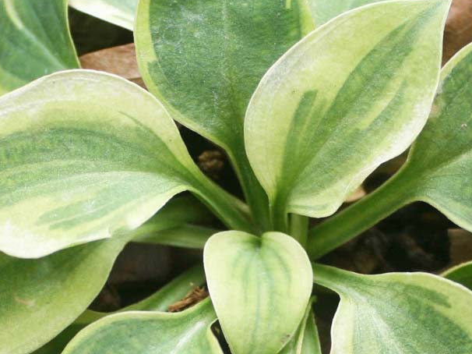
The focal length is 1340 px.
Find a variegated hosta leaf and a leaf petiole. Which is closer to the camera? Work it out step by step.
Variegated hosta leaf: pixel (57, 168), depth ≈ 22.0 cm
Leaf petiole: pixel (359, 217), depth ≈ 24.6 cm
Depths: 22.0 < 24.6
Closer to the camera: variegated hosta leaf
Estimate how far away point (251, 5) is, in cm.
22.6
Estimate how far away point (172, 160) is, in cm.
23.3
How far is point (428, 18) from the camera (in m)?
0.22
